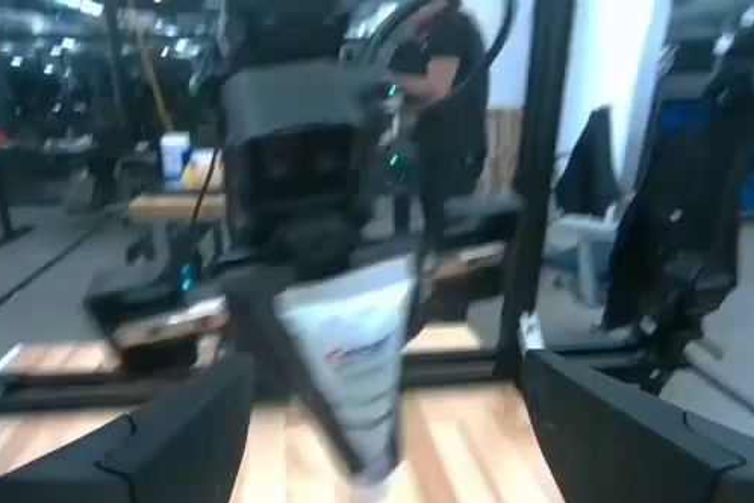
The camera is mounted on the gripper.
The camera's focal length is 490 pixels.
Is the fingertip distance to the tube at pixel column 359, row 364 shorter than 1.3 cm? no
